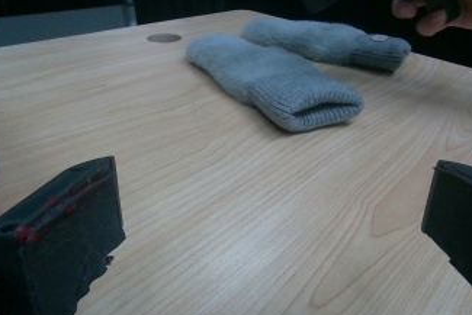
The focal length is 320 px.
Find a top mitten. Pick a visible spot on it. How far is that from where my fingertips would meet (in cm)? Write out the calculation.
Where the fingertips would meet: at (269, 180), depth ≈ 11.4 cm
Top mitten: at (328, 42), depth ≈ 39.6 cm
Ahead = object depth - fingertip depth = 39.6 - 11.4 = 28.2 cm
Right of the fingertips ≈ 9.9 cm
Down from the fingertips ≈ -15.5 cm
Distance = sqrt(ahead^2 + right^2 + down^2) = sqrt(28.2^2 + 9.9^2 + (-15.5)^2) = 33.7 cm
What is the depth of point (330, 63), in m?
0.402
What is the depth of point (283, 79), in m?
0.269
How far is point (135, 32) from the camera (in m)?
0.479
